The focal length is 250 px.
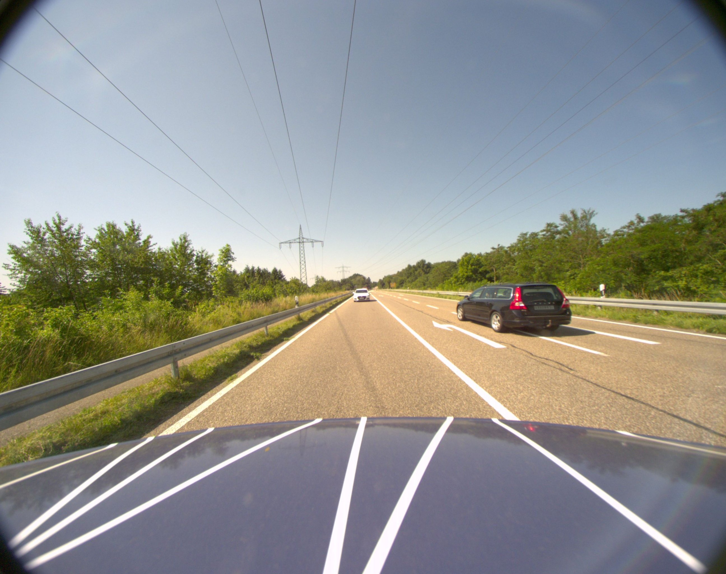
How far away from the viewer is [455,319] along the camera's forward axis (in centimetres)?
1212

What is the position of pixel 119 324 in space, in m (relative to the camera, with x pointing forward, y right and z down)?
(7.39, -7.10, 1.00)

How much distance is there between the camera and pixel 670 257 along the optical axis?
18.0 metres

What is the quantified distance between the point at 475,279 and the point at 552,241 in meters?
12.5

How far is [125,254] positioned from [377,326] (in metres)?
22.0

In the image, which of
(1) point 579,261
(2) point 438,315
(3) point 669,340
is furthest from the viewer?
(1) point 579,261

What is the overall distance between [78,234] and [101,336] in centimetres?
1690

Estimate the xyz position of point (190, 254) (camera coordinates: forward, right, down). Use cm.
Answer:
(2307, -1571, -321)

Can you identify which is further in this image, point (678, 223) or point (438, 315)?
point (678, 223)

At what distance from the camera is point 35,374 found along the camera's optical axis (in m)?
5.02

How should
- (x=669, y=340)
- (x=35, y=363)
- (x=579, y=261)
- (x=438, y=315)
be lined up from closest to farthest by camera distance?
(x=35, y=363)
(x=669, y=340)
(x=438, y=315)
(x=579, y=261)

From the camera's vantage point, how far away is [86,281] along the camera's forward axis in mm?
20204

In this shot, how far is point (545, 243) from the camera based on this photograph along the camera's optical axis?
27286 millimetres

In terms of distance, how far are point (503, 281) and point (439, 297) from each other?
26.3 ft

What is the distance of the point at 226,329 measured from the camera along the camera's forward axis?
38.6ft

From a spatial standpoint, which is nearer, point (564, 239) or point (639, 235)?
point (639, 235)

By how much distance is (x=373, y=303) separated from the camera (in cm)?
2532

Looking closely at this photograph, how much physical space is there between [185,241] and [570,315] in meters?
27.4

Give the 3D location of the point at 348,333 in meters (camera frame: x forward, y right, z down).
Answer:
(9.41, -0.61, 1.61)

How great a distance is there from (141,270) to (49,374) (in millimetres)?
17683

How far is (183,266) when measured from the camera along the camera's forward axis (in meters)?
22.7

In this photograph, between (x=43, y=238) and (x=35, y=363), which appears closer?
(x=35, y=363)

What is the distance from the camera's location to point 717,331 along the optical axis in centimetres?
658
